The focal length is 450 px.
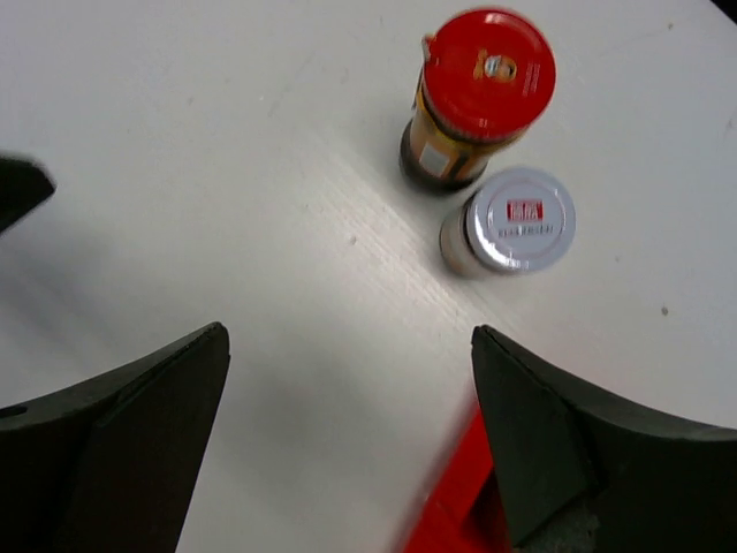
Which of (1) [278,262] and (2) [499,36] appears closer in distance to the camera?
(2) [499,36]

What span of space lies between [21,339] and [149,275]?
0.348 ft

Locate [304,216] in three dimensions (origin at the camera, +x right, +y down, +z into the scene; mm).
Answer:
(-49, -52, 347)

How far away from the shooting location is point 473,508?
30.3 cm

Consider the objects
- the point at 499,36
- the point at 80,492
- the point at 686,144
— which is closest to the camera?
the point at 80,492

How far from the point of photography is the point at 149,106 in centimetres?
34.7

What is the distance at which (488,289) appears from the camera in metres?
0.349

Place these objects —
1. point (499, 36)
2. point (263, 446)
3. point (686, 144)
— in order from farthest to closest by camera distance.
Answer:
point (686, 144), point (263, 446), point (499, 36)

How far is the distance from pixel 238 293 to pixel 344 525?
19.3 cm

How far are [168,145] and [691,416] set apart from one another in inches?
18.09

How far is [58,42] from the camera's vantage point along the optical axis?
34.7cm

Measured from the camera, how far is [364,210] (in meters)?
0.349

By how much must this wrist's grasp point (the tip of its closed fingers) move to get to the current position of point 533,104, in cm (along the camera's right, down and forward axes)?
(8.7, -10.4, 6.9)

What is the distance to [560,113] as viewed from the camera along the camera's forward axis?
1.172 ft

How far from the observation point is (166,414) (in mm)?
105

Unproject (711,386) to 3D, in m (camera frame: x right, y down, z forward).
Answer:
(0.270, 0.081, 0.352)

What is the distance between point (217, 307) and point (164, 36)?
21.7cm

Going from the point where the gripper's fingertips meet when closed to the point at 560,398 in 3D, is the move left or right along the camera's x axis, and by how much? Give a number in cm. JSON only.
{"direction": "right", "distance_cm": 4.3}

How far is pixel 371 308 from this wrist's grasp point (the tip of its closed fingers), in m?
0.196

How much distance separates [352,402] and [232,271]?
13.6 centimetres

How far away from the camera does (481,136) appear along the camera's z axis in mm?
222

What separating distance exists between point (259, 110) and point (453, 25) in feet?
0.596

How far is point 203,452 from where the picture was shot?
12.9cm

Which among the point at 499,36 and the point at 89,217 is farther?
the point at 89,217

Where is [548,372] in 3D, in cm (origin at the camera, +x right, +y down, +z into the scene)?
(4.0, 2.0, 10.0)

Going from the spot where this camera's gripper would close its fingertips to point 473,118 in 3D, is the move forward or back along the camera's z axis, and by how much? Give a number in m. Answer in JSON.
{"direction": "forward", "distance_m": 0.069}

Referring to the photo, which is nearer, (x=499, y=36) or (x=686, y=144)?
(x=499, y=36)
